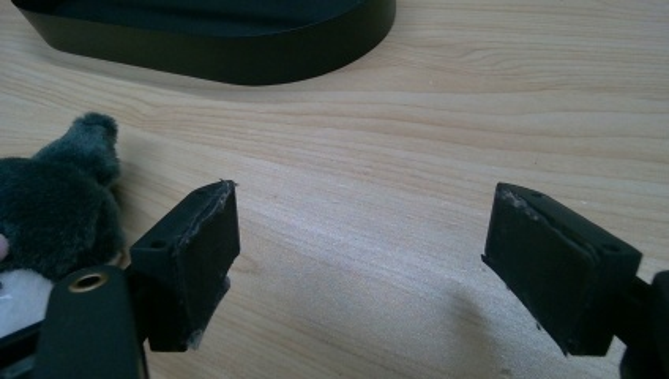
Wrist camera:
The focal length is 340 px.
the camera and pixel (x=608, y=139) more than 0.3 metres apart? Answer: no
the camera and pixel (x=357, y=123) more than 0.4 metres apart? Answer: no
the camera and pixel (x=560, y=89) more than 0.1 metres apart? Answer: yes
the camera and pixel (x=103, y=256) more than 0.05 metres apart? Answer: yes
